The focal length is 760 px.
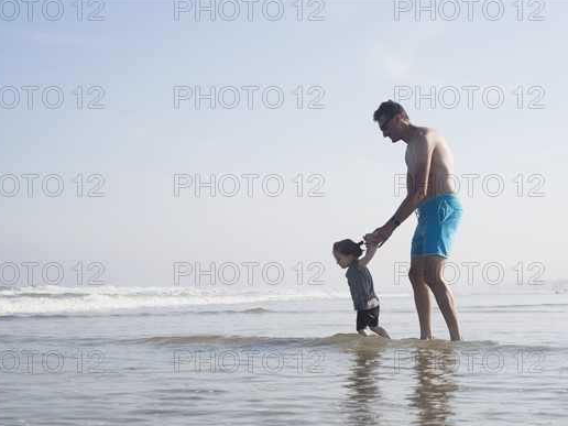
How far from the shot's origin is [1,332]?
1126cm

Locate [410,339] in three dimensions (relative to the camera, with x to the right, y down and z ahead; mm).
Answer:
(1157, 1162, 6957)

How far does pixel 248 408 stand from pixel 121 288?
134 feet

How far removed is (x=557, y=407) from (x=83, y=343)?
5832 millimetres

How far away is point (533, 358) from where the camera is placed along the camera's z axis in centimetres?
588

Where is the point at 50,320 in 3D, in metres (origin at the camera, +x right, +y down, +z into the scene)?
(-4.64, 2.14, 15.03)

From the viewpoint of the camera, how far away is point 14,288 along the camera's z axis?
38.6 meters

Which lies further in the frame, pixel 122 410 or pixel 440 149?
pixel 440 149

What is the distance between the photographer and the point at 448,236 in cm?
643

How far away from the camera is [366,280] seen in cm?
775

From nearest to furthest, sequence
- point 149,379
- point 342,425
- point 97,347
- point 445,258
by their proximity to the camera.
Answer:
1. point 342,425
2. point 149,379
3. point 445,258
4. point 97,347

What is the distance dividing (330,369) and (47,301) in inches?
777

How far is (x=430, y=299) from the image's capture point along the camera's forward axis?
686 centimetres

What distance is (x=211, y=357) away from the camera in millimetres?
6444

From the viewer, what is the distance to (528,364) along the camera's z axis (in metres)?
5.45

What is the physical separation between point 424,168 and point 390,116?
1.98 ft

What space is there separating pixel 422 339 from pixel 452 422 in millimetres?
3579

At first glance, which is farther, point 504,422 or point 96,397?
point 96,397

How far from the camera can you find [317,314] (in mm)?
16402

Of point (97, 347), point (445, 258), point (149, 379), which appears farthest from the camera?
point (97, 347)

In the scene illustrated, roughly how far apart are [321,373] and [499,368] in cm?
123

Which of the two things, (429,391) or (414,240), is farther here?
(414,240)

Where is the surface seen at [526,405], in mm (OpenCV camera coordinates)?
(1199, 952, 3745)
